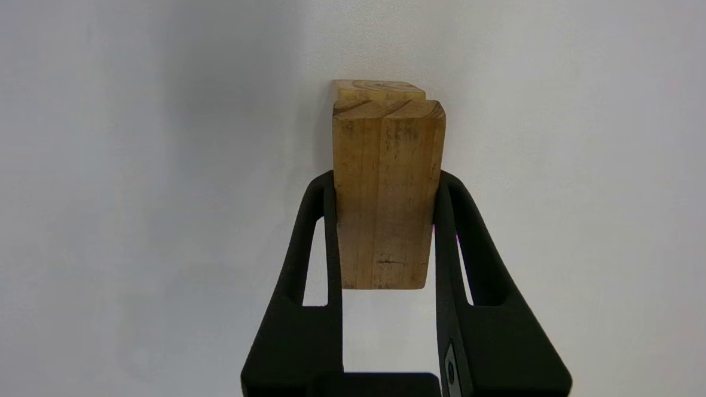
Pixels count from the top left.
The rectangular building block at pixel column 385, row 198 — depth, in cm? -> 14 centimetres
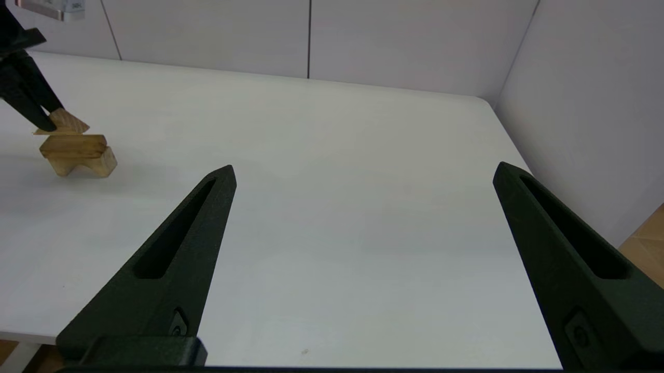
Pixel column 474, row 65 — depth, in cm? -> 62 centimetres
